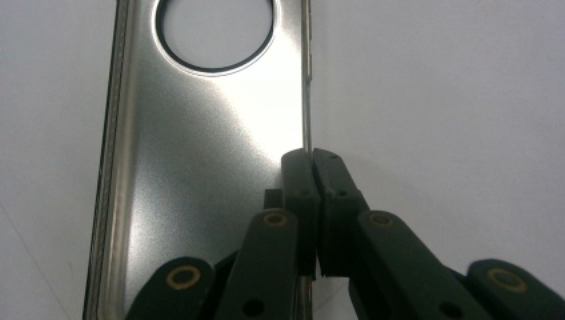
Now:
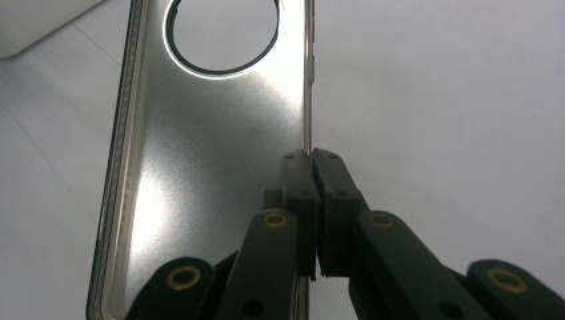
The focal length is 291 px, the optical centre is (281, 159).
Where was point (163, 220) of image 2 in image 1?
moved
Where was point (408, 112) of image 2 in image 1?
[528, 58]
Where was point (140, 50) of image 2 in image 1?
moved
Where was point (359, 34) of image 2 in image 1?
out of view
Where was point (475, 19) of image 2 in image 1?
out of view
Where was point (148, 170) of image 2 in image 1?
moved
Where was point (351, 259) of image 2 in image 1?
on the gripper
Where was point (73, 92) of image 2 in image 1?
out of view
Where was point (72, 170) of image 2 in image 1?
out of view
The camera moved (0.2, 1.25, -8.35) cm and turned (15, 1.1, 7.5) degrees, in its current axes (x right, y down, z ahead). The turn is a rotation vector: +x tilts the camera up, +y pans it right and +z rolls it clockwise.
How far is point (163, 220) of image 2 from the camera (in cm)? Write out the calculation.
In image 1: it moved, so can't triangulate
Estimated depth ≈ 9.4 cm
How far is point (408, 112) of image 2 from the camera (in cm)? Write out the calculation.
In image 1: (528, 58)
Lens distortion: small
Without the rotation = (528, 58) rotated by (-15, -1.1, -7.5) degrees = (494, 111)
Disparity in x = 494 - 408 = 86 px
Pixels from centre = 494 - 281 = 213 px
Depth = (focal length · move right - pixels from centre · move ahead) / disparity = (291 · 0.2 - 213 · (-8.35)) / 86 = (58.2 - (-1778.55)) / 86 = 1836.75 / 86 = 21.4 cm
